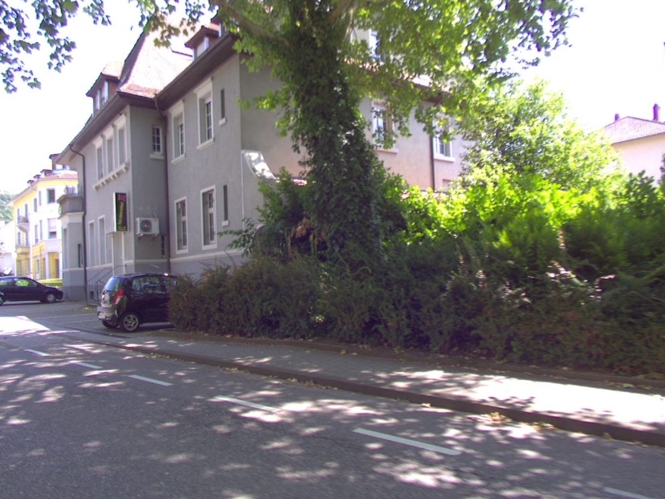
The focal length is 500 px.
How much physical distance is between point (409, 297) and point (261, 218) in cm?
790

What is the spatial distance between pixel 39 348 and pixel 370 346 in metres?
7.45

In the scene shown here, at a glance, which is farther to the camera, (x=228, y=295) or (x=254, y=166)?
(x=254, y=166)

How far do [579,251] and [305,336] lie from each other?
448 centimetres

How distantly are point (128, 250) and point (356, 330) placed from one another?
1499cm

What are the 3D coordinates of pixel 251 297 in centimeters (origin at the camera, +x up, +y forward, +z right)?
(-93, 983, -161)

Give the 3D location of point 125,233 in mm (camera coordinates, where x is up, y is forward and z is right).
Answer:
(674, 20096, -8600)

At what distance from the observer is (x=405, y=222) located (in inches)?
503

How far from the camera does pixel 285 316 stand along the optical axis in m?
10.6

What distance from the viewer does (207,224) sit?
18422mm

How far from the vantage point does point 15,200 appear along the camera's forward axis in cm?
5735

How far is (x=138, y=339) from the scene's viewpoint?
38.4ft

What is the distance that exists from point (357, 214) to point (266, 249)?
4267 millimetres

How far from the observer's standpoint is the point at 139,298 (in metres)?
12.9

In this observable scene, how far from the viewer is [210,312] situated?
1042cm

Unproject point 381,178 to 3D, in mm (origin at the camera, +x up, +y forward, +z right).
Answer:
(1261, 9389, 874)

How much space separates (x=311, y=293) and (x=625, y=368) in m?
4.77

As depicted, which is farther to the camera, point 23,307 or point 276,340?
point 23,307

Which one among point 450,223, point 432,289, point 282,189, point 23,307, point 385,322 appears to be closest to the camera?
point 432,289

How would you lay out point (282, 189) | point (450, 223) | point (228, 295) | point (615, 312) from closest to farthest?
point (615, 312) < point (228, 295) < point (450, 223) < point (282, 189)

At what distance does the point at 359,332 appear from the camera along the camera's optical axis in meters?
8.30

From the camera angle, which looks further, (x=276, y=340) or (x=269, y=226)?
(x=269, y=226)

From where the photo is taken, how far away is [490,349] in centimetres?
759
